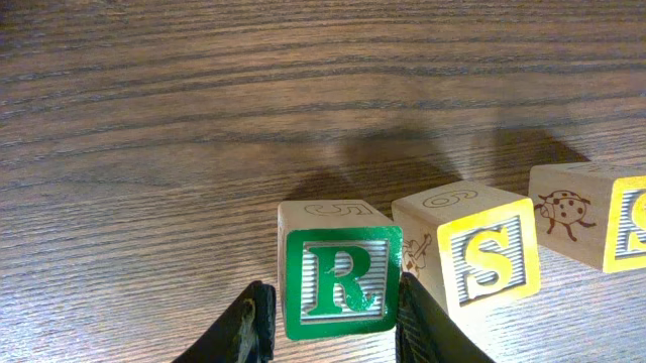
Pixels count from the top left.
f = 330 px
Tell me the distance from the viewpoint to the point at x=183, y=54. Use meters. Format: JSON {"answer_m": 0.097}
distance from the point at x=551, y=215 to the point at x=127, y=185? Use meters. Format: JSON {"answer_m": 0.145}
Camera distance of the point at x=551, y=215? Use meters. Format: JSON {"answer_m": 0.118}
How far off is the point at x=317, y=37 from whoever took this picture? Use meters. Format: JSON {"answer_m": 0.104}
Taking 0.064 m as the threshold, is the point at x=406, y=68 beyond it from the camera? Format: JSON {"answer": true}
Estimate the distance from the camera to the point at x=127, y=185. Use meters. Format: JSON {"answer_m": 0.100}
